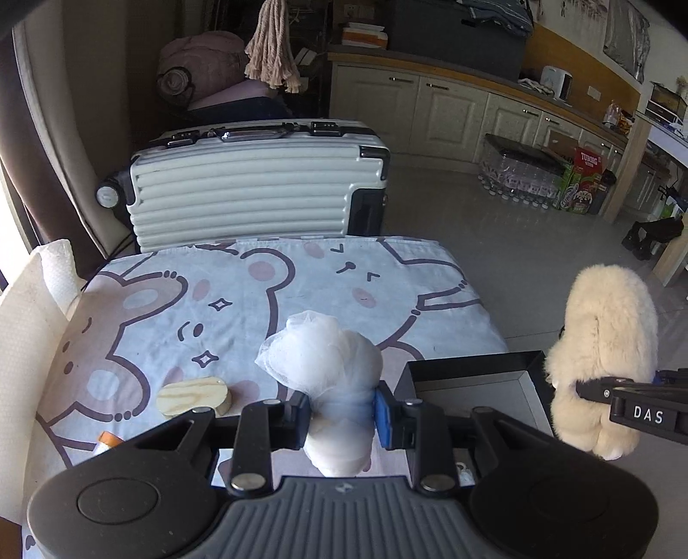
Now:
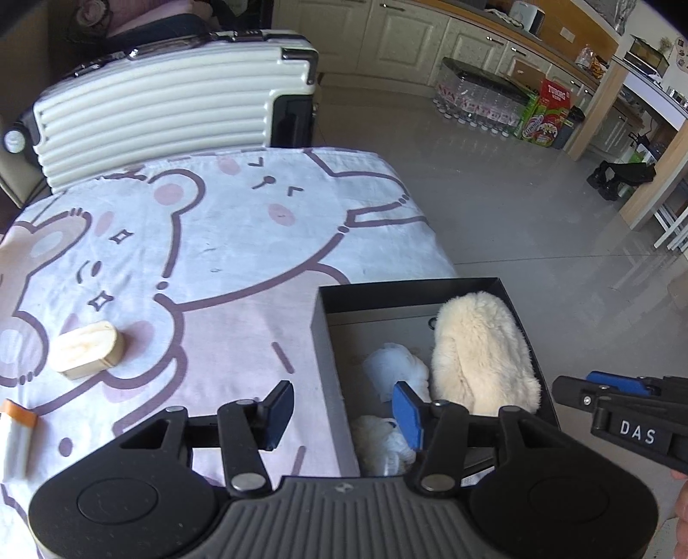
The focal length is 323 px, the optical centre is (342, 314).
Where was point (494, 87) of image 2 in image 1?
[533, 161]
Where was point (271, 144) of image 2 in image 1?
[348, 231]
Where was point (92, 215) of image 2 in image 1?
[187, 280]
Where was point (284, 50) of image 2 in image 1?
[361, 148]
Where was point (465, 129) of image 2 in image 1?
[508, 204]
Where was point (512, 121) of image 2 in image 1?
[550, 193]
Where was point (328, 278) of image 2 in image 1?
[406, 354]
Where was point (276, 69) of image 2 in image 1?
[355, 165]
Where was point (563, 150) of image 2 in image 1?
[599, 215]
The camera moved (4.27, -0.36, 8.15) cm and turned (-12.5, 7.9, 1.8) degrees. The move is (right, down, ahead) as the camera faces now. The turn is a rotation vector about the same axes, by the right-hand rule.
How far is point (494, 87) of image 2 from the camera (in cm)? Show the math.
In image 1: (533, 161)
Lens distortion: too large to triangulate
Depth ~ 97.0 cm
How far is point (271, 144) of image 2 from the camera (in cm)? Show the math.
In image 1: (348, 231)
Lens distortion: too large to triangulate
Depth ~ 47.8 cm
